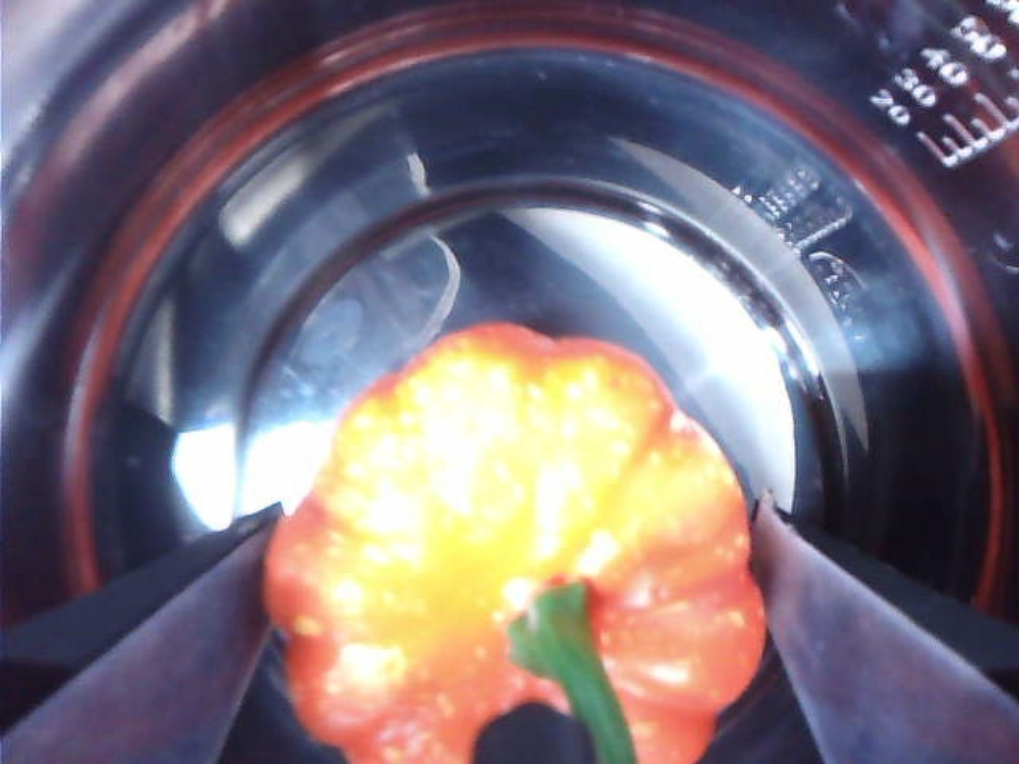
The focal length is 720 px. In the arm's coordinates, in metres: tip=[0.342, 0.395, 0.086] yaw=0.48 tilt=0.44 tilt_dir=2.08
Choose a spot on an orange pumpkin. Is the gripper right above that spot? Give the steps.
Orange pumpkin: at (480, 479)
Where the gripper would land: (521, 518)
Error right in the picture ≈ -0.006 m
Error up in the picture ≈ 0.010 m
Picture right, in the arm's axes = (cos(yaw), sin(yaw)) = (cos(0.48), sin(0.48)) = (0.887, 0.462)
Picture up, in the arm's axes = (-sin(yaw), cos(yaw)) = (-0.462, 0.887)
Move = error right * picture right + error up * picture up = -0.006 * (0.887, 0.462) + 0.010 * (-0.462, 0.887) = (-0.010, 0.006) m
New position = tip + move = (0.342, 0.395) + (-0.010, 0.006) = (0.332, 0.401) m
Distance to move = sqrt((-0.010)^2 + 0.006^2) = 0.012 m
Lined up (within 0.02 m)? 0.012 < 0.02, so yes
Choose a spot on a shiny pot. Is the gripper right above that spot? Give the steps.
Shiny pot: at (892, 319)
Where the gripper would land: (521, 518)
Error right in the picture ≈ 0.077 m
Error up in the picture ≈ 0.041 m
Picture right, in the arm's axes = (cos(yaw), sin(yaw)) = (cos(0.48), sin(0.48)) = (0.887, 0.462)
Picture up, in the arm's axes = (-sin(yaw), cos(yaw)) = (-0.462, 0.887)
Move = error right * picture right + error up * picture up = 0.077 * (0.887, 0.462) + 0.041 * (-0.462, 0.887) = (0.049, 0.072) m
New position = tip + move = (0.342, 0.395) + (0.049, 0.072) = (0.391, 0.467) m
Distance to move = sqrt(0.049^2 + 0.072^2) = 0.087 m
Lined up (within 0.02 m)? 0.087 >= 0.02, so no
